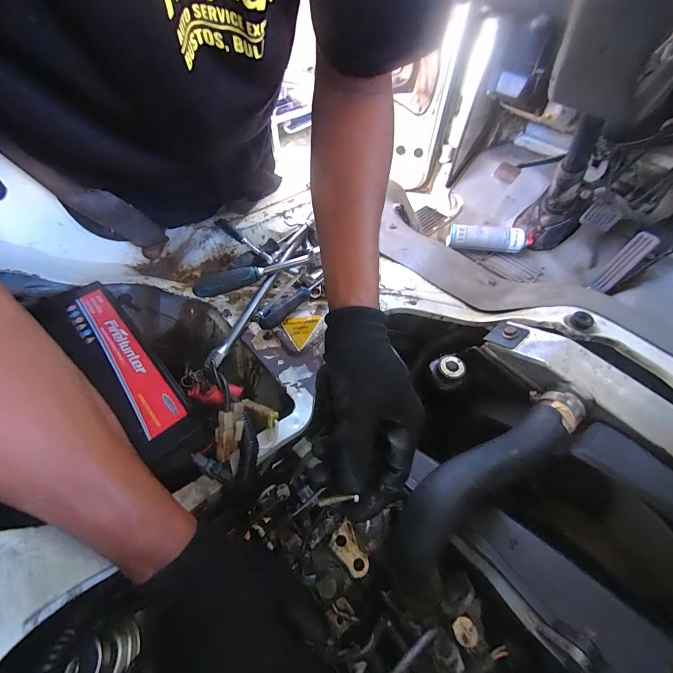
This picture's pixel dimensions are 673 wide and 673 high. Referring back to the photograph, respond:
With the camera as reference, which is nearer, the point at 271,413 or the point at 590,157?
the point at 271,413

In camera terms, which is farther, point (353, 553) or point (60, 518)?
point (353, 553)

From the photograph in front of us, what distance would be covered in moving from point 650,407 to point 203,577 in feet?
1.683

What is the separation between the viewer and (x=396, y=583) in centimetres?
32.2

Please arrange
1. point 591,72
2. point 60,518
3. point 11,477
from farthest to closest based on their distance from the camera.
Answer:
1. point 591,72
2. point 60,518
3. point 11,477

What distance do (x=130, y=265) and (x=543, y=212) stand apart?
1004mm

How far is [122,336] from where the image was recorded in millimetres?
415

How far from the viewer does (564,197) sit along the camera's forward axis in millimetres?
806

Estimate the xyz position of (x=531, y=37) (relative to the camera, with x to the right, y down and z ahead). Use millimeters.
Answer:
(402, -616, 665)

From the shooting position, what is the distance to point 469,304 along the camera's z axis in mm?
526

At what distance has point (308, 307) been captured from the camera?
21.05 inches

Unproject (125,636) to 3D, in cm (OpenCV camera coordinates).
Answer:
(-17.1, 24.3, 26.1)

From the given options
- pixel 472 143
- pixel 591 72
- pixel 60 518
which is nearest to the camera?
pixel 60 518

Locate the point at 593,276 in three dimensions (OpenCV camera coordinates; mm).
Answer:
(701, -164, 882)

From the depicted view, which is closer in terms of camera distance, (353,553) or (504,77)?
(353,553)

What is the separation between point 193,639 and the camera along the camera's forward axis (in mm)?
287

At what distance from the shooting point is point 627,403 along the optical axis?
0.368 meters

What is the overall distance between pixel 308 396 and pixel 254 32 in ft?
1.194

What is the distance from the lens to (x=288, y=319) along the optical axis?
0.517 m

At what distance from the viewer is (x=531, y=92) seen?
0.766m

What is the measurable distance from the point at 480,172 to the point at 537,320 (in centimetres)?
78.6

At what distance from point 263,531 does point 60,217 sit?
49.2 centimetres

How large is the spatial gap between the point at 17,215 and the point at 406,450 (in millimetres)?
548
